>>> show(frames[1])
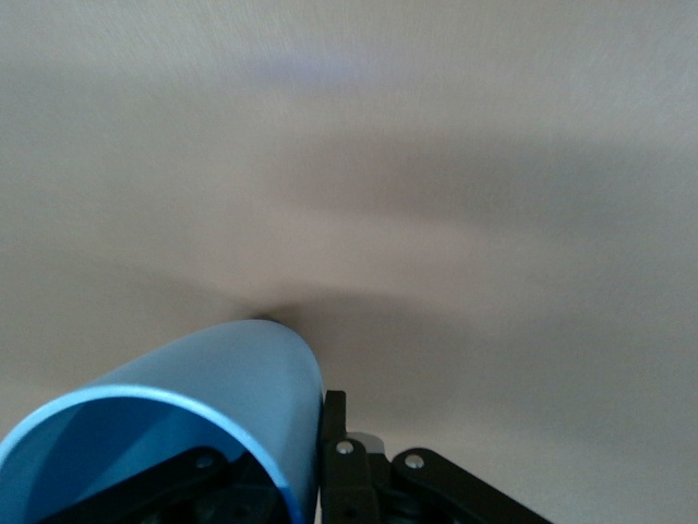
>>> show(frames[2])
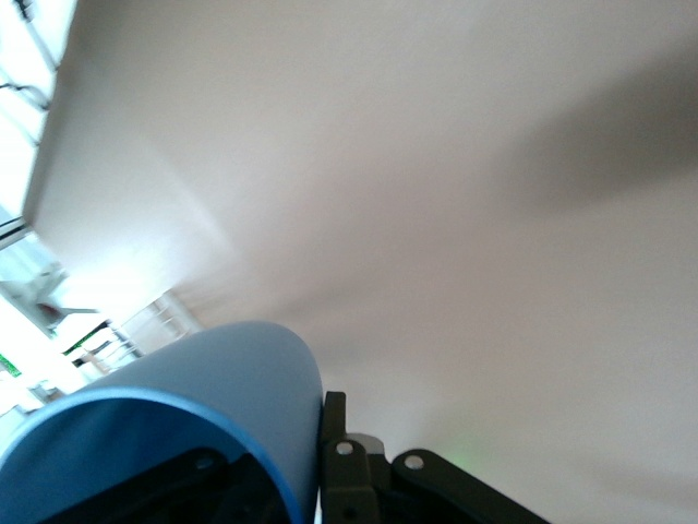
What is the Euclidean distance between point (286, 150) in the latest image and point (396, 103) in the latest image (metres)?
About 0.153 m.
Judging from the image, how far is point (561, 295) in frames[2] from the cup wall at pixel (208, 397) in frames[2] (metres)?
About 0.386 m.
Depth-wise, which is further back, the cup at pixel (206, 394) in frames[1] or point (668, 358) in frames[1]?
Point (668, 358) in frames[1].
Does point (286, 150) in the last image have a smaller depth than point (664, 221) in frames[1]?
No.
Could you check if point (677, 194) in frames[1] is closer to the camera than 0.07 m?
No.
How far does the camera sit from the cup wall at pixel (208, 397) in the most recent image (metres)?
About 0.096 m.
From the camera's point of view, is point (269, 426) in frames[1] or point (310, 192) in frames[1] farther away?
Point (310, 192) in frames[1].
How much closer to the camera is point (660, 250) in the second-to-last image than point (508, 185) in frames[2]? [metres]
0.184 m.
